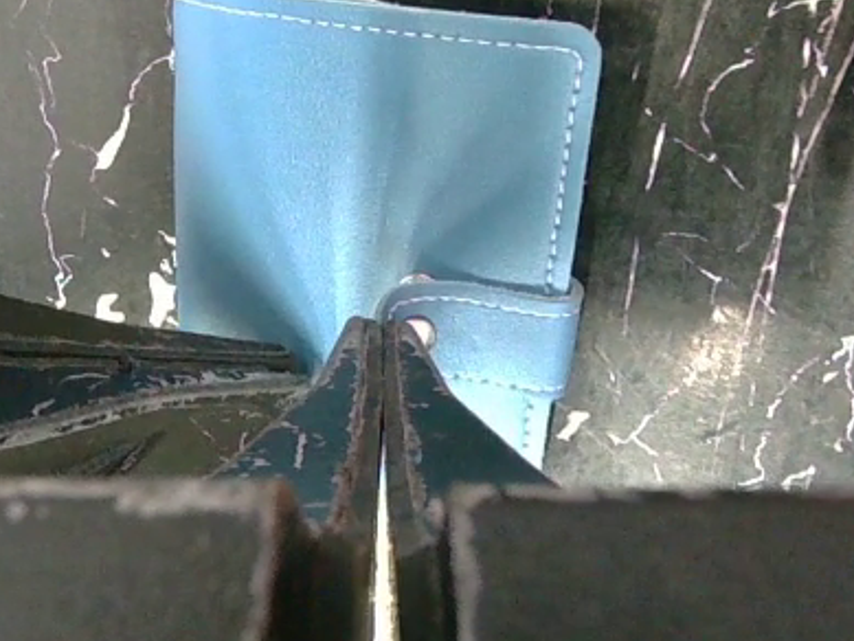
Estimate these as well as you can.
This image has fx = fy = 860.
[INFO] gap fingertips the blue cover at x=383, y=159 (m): 0.033
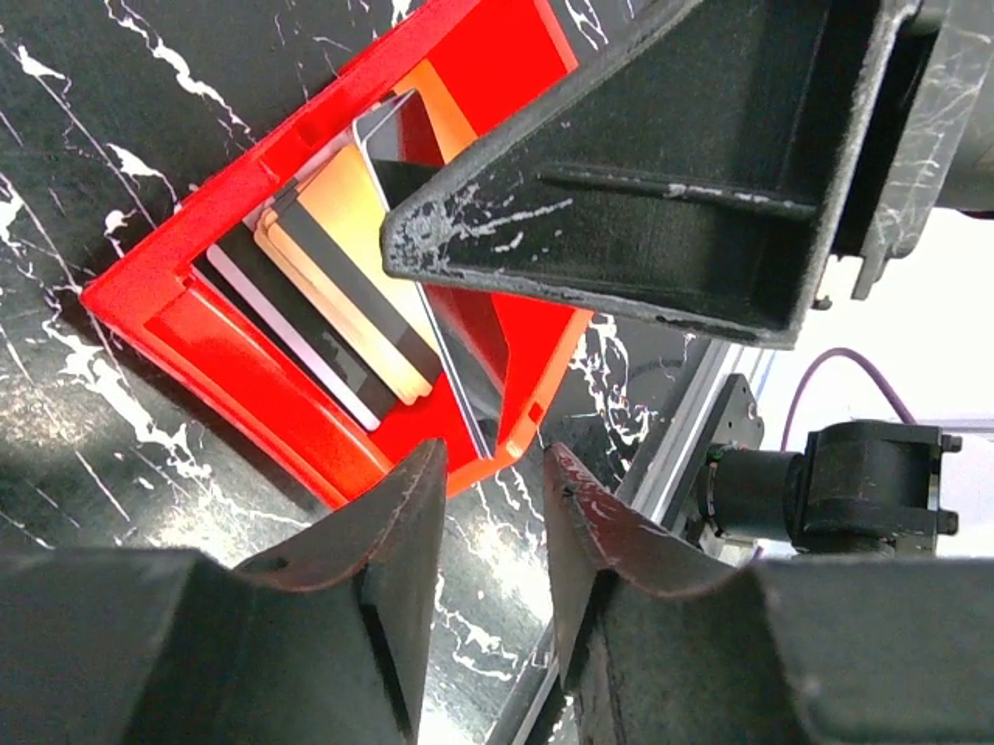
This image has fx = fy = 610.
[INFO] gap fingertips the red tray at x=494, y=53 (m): 0.174
